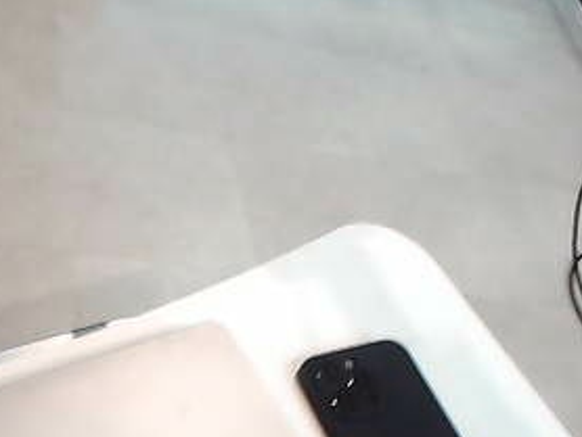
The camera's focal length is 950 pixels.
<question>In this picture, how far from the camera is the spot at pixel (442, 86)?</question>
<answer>6.9 feet</answer>
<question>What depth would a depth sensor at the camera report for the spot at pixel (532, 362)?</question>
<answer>5.4 feet</answer>
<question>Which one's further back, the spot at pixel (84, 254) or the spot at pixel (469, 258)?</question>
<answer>the spot at pixel (469, 258)</answer>
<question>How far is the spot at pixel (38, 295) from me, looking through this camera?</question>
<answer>4.4 feet</answer>
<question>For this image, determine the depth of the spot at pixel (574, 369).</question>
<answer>5.5 feet</answer>
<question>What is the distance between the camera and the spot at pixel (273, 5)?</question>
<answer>6.7 feet</answer>
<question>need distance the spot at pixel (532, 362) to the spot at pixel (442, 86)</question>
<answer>2.3 feet</answer>
